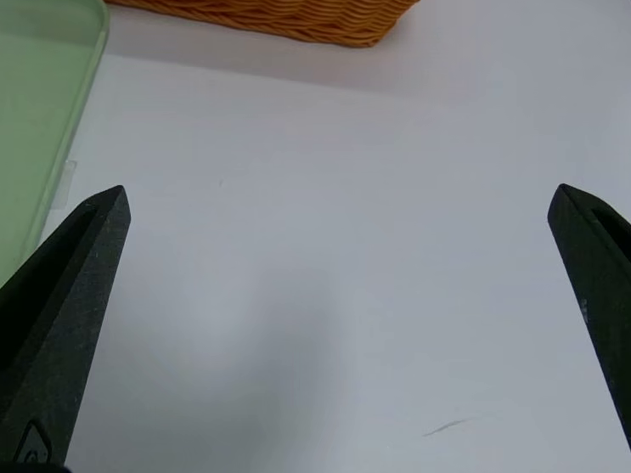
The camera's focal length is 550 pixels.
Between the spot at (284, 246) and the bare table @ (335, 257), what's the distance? 2.7 centimeters
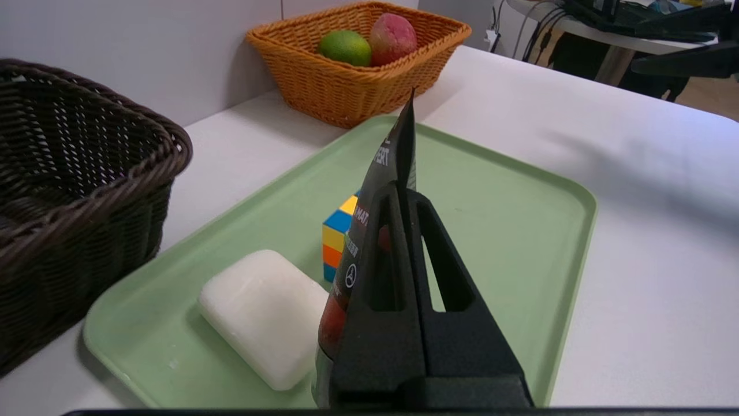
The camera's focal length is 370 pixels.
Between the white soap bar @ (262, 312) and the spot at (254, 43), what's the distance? 33.1 centimeters
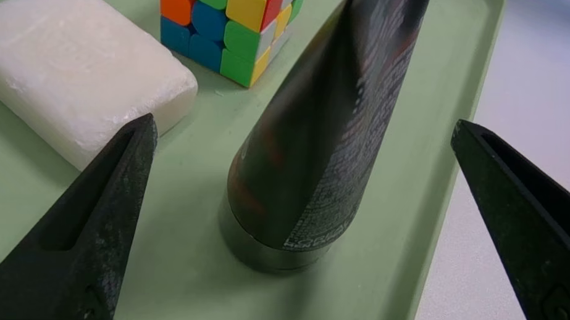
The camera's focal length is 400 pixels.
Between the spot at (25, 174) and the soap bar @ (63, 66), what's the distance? 4.4 centimeters
